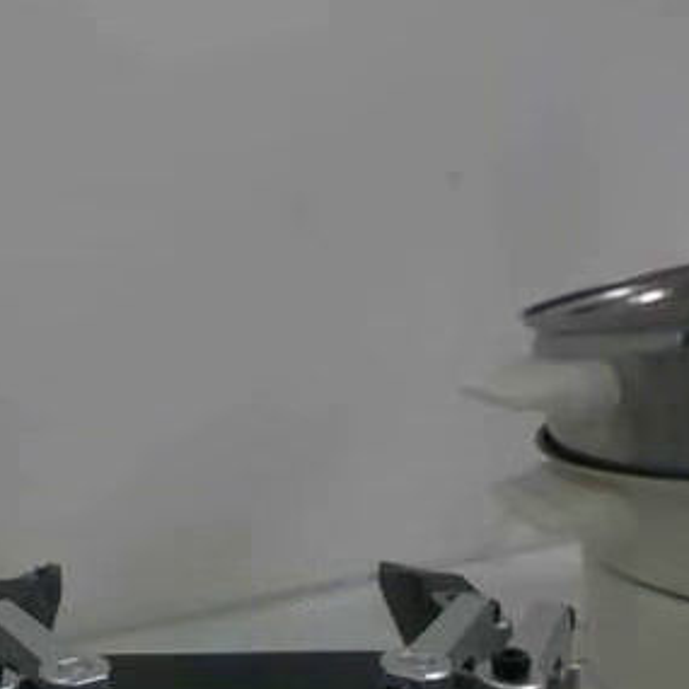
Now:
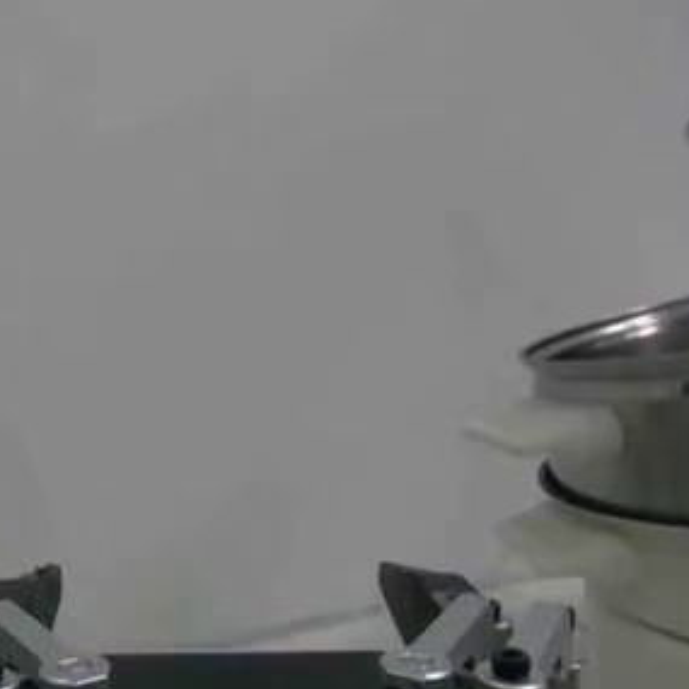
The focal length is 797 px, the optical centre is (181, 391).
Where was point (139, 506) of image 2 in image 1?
[136, 471]
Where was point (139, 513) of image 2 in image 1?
[136, 478]
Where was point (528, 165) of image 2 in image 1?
[535, 132]
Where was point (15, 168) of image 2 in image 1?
[17, 128]
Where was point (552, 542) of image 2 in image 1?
[549, 500]
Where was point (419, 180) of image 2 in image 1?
[425, 145]
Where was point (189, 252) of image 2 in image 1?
[191, 216]
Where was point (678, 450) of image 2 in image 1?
[677, 403]
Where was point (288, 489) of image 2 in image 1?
[287, 457]
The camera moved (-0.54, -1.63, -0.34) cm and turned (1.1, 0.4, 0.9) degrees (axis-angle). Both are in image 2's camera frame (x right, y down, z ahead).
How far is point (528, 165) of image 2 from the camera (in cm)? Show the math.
Same point in image 1: (535, 132)
Lens distortion: small
Without the rotation = (535, 132) rotated by (-1.1, -0.4, -0.9) degrees = (522, 144)
Shift in y = 144 - 165 = -21 px
Pixels from centre = 144 - 391 = -247 px
Depth = (focal length · move down - pixels from centre · move ahead) / shift = (797 · (-1.63) - (-247) · (-0.34)) / (-21) = (-1299.11 - 83.98) / (-21) = -1383.09 / (-21) = 65.9 cm
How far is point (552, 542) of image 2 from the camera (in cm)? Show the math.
Same point in image 1: (549, 500)
Lens distortion: small
Without the rotation = (549, 500) rotated by (-1.1, -0.4, -0.9) degrees = (545, 509)
Shift in y = 509 - 542 = -33 px
Pixels from centre = 509 - 391 = 118 px
Depth = (focal length · move down - pixels from centre · move ahead) / shift = (797 · (-1.63) - 118 · (-0.34)) / (-33) = (-1299.11 - (-40.12)) / (-33) = -1258.99 / (-33) = 38.2 cm
